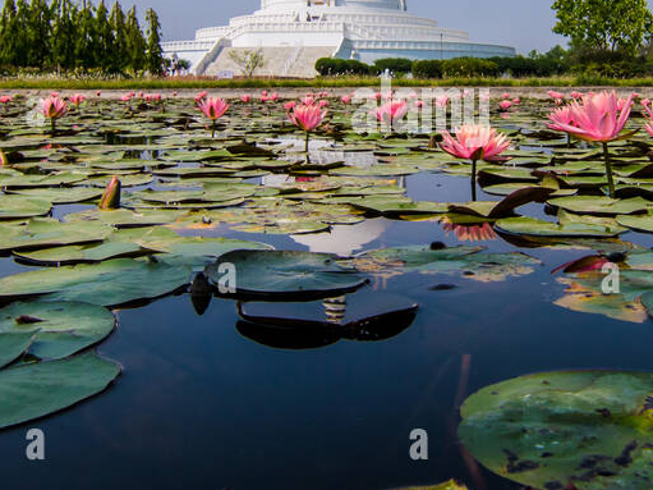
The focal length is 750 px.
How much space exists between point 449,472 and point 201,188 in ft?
8.64

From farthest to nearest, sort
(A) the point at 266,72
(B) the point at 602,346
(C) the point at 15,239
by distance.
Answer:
1. (A) the point at 266,72
2. (C) the point at 15,239
3. (B) the point at 602,346

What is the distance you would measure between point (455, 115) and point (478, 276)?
667 centimetres

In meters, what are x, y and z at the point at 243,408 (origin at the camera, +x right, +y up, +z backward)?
(-0.13, -0.26, -1.29)

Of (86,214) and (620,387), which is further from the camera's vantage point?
(86,214)

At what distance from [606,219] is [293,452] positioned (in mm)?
1950

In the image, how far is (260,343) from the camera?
1598mm

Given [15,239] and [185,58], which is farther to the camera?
[185,58]

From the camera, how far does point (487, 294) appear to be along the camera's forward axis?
188cm

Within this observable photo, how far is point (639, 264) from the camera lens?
6.92 feet

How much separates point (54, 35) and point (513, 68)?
64.8 ft

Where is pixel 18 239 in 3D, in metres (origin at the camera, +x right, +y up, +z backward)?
(-0.93, 0.03, -2.46)

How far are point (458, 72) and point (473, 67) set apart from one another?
136cm

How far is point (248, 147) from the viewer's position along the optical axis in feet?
16.3

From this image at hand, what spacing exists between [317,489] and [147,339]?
728mm

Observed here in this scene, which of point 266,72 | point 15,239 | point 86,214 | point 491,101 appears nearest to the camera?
point 15,239

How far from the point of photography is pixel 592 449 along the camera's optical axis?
1.06m

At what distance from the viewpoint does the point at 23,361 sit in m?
1.49

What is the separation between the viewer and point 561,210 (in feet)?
9.37

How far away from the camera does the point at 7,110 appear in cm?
1032

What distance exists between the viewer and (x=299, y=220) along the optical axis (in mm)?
2817

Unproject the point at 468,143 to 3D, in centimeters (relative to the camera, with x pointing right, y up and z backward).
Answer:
(59, 42, -301)
